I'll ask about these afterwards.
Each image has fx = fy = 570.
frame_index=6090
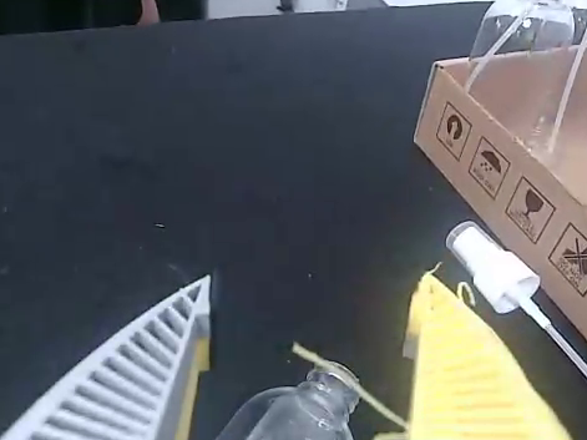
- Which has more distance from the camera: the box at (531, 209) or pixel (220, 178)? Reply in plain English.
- Pixel (220, 178) sits farther back.
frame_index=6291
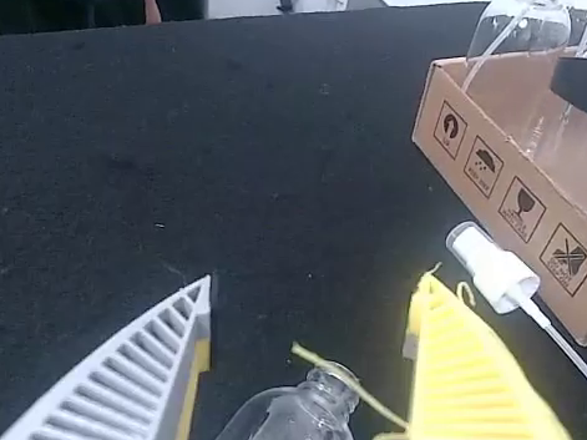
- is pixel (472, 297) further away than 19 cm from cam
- yep
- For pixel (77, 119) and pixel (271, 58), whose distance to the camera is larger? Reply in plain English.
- That would be pixel (271, 58).
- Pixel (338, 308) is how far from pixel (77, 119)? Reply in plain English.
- Just about 23.2 cm.
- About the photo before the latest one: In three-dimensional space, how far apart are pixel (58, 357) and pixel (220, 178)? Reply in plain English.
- Roughly 14.5 cm.
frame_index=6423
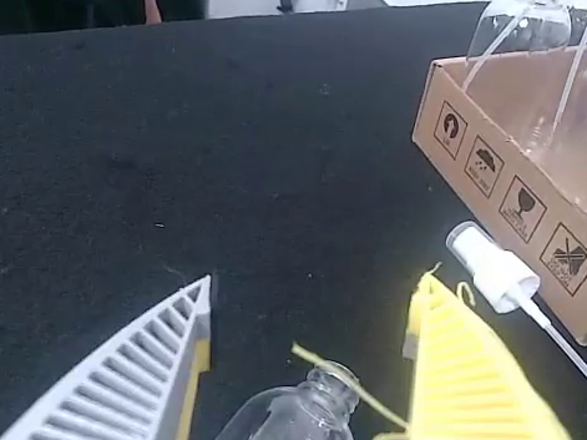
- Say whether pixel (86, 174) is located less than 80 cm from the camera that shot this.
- yep
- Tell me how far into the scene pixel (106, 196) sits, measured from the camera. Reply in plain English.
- Looks like 32.5 cm.
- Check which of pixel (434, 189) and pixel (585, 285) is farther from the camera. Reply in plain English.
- That's pixel (434, 189).
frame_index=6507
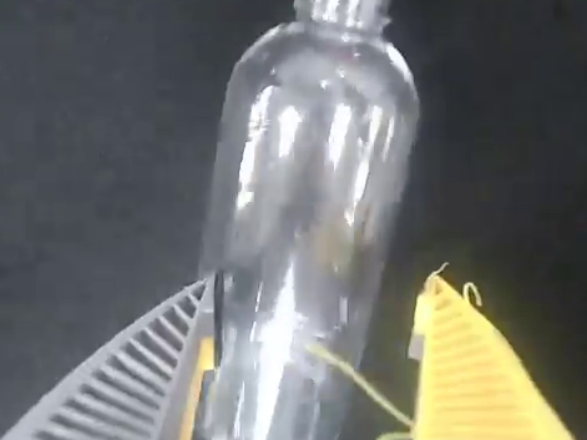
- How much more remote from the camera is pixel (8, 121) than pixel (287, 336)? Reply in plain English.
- Looks like 2.9 cm.
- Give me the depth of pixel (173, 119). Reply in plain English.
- It's 15.6 cm away.
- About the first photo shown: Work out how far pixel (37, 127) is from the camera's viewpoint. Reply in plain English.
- 37.1 cm from the camera.
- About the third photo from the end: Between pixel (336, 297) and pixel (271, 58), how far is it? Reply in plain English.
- Best guess: 27.0 cm.
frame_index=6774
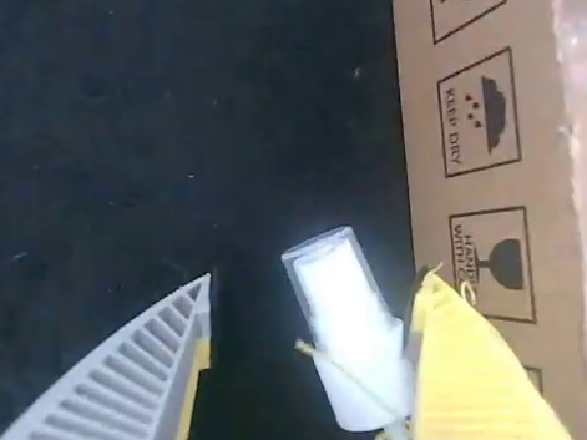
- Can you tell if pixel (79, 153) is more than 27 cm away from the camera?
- nope
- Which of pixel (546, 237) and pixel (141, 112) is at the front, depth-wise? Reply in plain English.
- Pixel (546, 237) is nearer the lens.
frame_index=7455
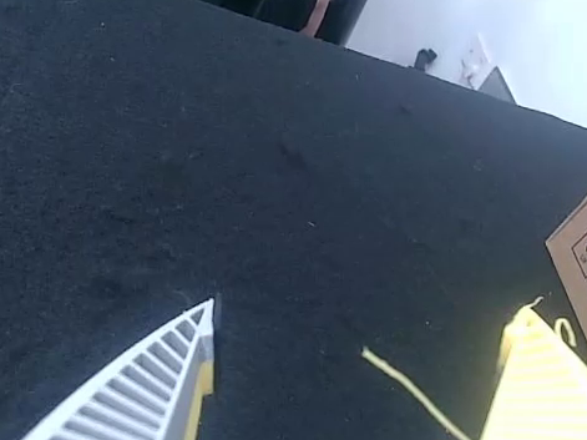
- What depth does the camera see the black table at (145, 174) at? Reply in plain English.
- It's about 28.8 cm away.
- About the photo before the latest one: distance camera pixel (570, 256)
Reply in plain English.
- 11.9 cm or so.
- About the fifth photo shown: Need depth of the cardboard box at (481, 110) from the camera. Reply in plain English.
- Roughly 14.5 cm.
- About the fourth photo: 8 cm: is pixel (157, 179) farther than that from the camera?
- yep
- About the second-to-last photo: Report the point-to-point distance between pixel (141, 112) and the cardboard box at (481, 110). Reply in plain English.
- Around 8.8 cm, point to point.
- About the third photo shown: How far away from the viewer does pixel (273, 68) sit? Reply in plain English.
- That's 45.6 cm.
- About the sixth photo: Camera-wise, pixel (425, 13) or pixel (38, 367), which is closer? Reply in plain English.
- Pixel (38, 367) is closer.
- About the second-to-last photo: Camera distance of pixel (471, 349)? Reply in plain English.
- Pixel (471, 349) sits about 10.4 cm away.
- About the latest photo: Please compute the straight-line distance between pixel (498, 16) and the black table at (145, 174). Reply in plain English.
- 130.1 cm
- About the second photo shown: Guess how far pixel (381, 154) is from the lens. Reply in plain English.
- Its depth is about 37.8 cm.
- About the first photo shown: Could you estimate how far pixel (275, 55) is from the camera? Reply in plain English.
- Its depth is about 47.4 cm.
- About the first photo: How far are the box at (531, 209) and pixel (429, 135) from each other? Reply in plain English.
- Estimated: 9.9 cm.
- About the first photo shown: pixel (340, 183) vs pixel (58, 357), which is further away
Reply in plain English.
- That's pixel (340, 183).
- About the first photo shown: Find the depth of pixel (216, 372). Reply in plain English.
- The depth is 24.1 cm.
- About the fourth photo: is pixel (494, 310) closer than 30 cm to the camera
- yep
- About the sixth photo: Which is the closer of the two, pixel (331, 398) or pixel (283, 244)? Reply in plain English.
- It looks like pixel (331, 398) is nearer.
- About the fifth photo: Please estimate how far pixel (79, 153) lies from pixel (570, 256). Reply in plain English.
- It's about 11.7 cm.
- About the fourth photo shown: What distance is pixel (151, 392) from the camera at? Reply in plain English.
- The depth is 9.3 cm.
